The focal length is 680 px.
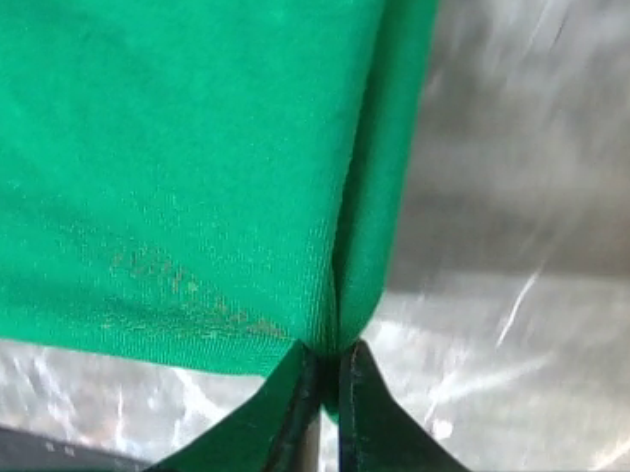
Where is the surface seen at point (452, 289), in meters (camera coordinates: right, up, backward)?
(0.034, -0.013, -0.163)

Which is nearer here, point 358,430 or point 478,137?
point 358,430

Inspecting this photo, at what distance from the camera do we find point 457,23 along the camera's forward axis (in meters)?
0.119

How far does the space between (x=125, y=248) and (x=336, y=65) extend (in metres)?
0.069

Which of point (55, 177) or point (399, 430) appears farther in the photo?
point (55, 177)

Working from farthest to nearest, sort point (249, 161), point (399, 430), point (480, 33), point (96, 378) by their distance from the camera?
point (96, 378) → point (249, 161) → point (480, 33) → point (399, 430)

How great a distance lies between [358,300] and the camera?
147mm

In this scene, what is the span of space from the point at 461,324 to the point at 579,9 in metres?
0.085

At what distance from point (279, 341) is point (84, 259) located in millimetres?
52

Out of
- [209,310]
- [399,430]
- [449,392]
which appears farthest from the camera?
[449,392]

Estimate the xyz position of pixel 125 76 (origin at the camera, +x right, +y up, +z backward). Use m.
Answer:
(-0.037, 0.031, -0.135)

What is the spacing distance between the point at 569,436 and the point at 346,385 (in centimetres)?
10.7

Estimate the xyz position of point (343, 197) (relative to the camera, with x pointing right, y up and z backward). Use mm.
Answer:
(6, 8, -138)

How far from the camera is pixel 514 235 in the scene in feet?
0.477

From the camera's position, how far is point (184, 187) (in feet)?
0.480

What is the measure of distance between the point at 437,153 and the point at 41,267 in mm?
102

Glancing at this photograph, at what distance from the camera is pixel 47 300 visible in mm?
174

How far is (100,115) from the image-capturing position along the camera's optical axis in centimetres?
14.2

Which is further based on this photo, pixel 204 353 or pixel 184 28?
pixel 204 353

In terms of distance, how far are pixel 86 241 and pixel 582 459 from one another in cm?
15.1

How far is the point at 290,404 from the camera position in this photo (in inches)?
4.02

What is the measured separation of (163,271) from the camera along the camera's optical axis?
0.159 metres

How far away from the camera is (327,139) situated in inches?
5.20
